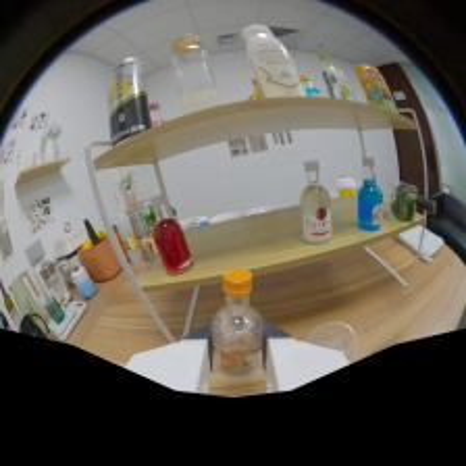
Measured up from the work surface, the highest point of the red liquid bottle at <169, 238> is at 23 centimetres.
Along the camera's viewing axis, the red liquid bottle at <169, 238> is 20 centimetres out.
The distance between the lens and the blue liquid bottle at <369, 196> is 18 centimetres.
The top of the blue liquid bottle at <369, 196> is 25 centimetres above the work surface.
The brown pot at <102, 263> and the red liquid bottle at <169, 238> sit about 55 centimetres from each other.
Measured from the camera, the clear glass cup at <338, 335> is 18 centimetres away.
